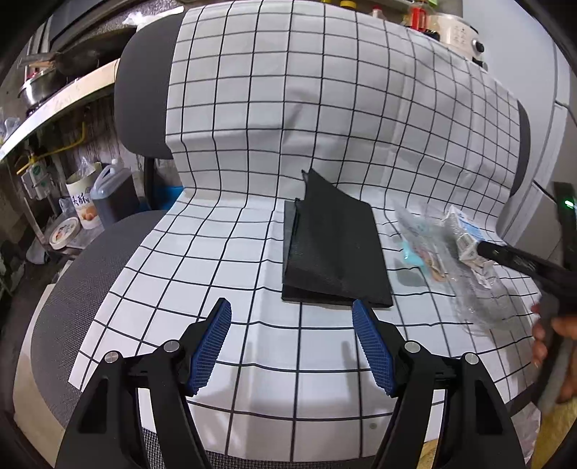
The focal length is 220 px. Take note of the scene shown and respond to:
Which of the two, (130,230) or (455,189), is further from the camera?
(455,189)

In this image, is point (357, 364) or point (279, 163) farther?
point (279, 163)

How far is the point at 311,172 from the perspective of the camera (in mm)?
246

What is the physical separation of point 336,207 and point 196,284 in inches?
6.60

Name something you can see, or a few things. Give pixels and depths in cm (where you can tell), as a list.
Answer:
- carton [465,235]: 23.7 cm
- folded black cloth [335,249]: 18.9 cm
- grey sofa [61,310]

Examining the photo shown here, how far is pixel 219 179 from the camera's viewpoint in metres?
0.33

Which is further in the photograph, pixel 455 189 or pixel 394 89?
pixel 455 189

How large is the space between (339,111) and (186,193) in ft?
0.89

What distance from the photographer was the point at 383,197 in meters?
0.35

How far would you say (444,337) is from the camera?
16.1 centimetres

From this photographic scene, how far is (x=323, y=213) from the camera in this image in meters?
0.21

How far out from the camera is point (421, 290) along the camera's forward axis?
8.05 inches

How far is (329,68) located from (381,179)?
192 millimetres

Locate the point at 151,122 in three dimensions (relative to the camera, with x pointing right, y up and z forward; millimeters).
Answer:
(-202, 179, 240)

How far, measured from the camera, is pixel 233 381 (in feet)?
0.46

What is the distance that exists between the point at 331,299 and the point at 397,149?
258 millimetres

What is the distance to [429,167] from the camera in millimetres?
306

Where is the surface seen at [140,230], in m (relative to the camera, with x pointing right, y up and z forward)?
(-0.213, 0.022, 0.264)
